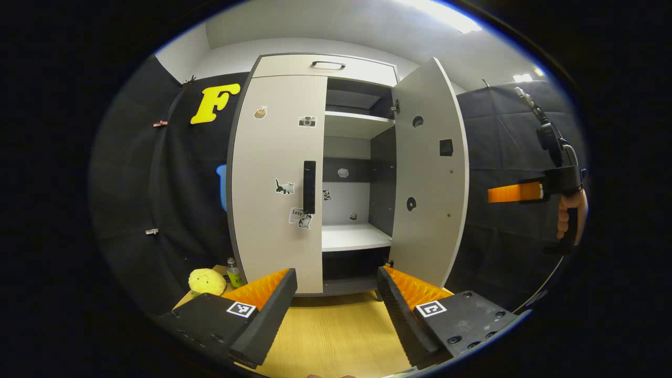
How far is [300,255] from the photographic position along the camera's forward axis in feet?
1.467

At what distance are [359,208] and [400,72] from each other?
69.7 cm

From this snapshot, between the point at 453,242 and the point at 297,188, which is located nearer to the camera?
the point at 453,242

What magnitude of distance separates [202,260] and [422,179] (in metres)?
1.153

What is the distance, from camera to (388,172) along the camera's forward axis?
57.0 cm

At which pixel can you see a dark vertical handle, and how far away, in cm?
(309, 186), 39.8 cm

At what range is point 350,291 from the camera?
48.8 cm

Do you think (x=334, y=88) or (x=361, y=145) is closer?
(x=334, y=88)

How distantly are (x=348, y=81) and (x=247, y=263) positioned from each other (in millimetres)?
732

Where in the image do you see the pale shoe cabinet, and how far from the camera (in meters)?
(294, 68), 0.391 meters

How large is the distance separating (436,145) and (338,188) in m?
0.501

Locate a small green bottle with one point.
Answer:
[234,273]

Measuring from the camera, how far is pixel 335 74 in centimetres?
41.5

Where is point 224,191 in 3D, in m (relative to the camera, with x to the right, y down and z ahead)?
(-0.536, -0.002, 0.694)

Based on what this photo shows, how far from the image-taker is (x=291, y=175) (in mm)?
421

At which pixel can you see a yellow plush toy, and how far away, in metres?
(206,281), 0.435 metres

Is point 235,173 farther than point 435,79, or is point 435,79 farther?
point 235,173

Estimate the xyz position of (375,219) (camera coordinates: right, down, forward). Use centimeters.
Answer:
(17.7, 13.6, 70.8)

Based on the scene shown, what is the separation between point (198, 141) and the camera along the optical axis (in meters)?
0.630

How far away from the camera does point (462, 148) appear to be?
0.765 ft

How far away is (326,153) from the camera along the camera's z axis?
0.725m
